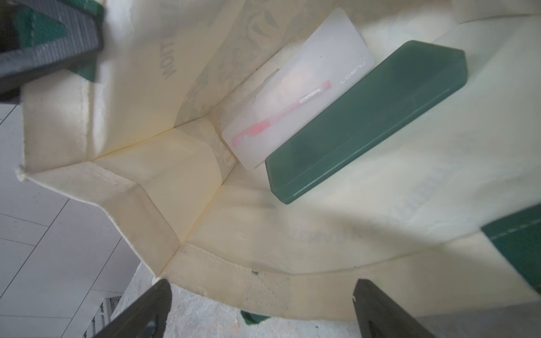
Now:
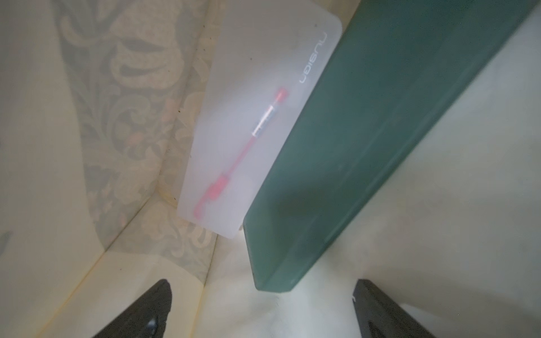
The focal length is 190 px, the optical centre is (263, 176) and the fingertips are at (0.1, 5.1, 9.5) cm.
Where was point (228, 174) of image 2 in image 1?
[270, 121]
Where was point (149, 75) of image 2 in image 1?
[262, 36]
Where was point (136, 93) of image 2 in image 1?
[249, 42]
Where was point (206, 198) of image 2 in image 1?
[247, 132]
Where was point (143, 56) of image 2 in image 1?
[267, 25]
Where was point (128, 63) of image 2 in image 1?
[258, 24]
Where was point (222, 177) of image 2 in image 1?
[266, 122]
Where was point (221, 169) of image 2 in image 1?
[268, 116]
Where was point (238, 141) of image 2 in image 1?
[289, 102]
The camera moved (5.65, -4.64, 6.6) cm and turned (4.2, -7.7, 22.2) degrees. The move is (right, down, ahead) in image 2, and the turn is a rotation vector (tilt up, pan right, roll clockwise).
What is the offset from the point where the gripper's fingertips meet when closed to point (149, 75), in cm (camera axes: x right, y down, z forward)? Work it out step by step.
Match in image 1: (262, 36)
Lens distortion: small
Corrected for the turn = (262, 36) rotated by (-4.2, 7.7, -22.2) degrees = (239, 63)
Shift in x = 239 - 149 = 90 px
Pixels from centre = 239 - 263 = -24 px
Depth = (focal length * move right - pixels from centre * move ahead) / shift = (190 * 5.65 - (-24) * 6.6) / 90 = (1073.5 - (-158.4)) / 90 = 1231.9 / 90 = 13.7 cm
Right of the camera ~ -8.2 cm
Down from the camera ~ -6.8 cm
Offset = (right, down, depth) - fingertips = (-8.2, -6.8, 13.7) - (0.1, 5.1, 9.5) = (-8.3, -11.9, 4.2) cm
Is that point where the fingertips would close? no
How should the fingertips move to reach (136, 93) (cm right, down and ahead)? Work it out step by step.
Match in image 1: (249, 42)
Lens distortion: small
Corrected for the turn = (249, 42) rotated by (-4.2, 7.7, -22.2) degrees = (230, 73)
Shift in x = 230 - 136 = 94 px
Pixels from centre = 230 - 263 = -33 px
Depth = (focal length * move right - pixels from centre * move ahead) / shift = (190 * 5.65 - (-33) * 6.6) / 94 = (1073.5 - (-217.8)) / 94 = 1291.3 / 94 = 13.7 cm
Right of the camera ~ -9.2 cm
Down from the camera ~ -5.6 cm
Offset = (right, down, depth) - fingertips = (-9.2, -5.6, 13.7) - (0.1, 5.1, 9.5) = (-9.3, -10.7, 4.2) cm
Is that point where the fingertips would close? no
